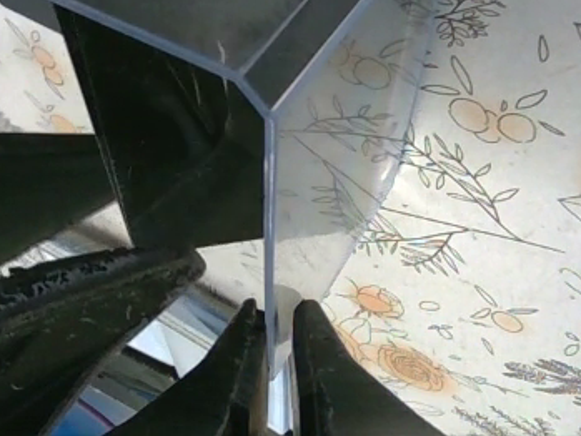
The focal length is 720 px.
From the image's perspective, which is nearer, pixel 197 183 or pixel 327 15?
pixel 327 15

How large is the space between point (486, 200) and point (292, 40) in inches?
3.46

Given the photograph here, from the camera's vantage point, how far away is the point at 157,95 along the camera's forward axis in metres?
0.138

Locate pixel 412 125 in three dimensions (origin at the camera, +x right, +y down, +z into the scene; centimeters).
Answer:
(2.8, -2.1, 16.8)

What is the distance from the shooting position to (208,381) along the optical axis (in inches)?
3.81

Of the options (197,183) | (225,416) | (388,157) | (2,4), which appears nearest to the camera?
(225,416)

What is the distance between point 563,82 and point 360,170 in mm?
49

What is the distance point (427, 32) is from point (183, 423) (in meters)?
0.096

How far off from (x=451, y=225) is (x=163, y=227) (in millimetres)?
77

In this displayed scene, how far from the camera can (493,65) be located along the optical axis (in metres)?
0.143

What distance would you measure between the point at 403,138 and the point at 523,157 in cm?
2.9

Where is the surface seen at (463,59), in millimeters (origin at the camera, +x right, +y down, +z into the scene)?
(35, -32, 146)

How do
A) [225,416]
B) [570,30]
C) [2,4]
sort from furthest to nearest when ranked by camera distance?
[2,4] → [570,30] → [225,416]

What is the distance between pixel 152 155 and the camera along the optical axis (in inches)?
5.68

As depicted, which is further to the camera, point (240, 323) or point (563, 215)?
point (563, 215)

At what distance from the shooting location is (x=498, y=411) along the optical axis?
0.828 ft

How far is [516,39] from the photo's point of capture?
0.135m

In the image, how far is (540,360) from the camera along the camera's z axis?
21.4 centimetres

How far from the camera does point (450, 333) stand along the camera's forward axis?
0.230 meters

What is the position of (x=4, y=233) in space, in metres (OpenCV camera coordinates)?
(-0.057, 0.003, 0.142)

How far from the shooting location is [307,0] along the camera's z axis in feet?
0.344

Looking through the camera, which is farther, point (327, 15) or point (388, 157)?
point (388, 157)

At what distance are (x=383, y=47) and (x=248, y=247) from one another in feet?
0.459
